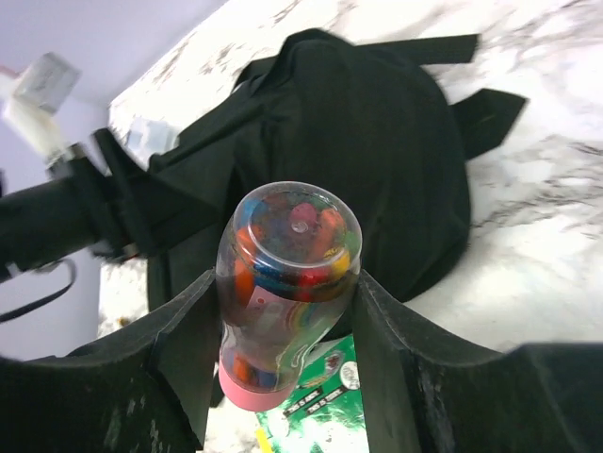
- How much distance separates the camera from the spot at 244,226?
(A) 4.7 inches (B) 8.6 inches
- (A) 4.7 inches
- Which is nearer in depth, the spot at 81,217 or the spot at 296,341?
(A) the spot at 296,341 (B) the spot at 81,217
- (A) the spot at 296,341
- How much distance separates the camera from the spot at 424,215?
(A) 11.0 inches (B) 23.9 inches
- (A) 11.0 inches
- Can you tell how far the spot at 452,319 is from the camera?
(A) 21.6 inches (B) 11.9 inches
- (B) 11.9 inches
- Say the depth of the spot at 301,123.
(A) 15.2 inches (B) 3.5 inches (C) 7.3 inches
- (A) 15.2 inches
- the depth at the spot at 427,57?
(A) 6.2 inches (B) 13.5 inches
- (B) 13.5 inches
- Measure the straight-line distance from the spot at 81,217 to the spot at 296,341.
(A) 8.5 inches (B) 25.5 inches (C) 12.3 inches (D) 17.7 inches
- (A) 8.5 inches
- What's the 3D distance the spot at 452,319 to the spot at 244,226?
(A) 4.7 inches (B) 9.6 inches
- (B) 9.6 inches
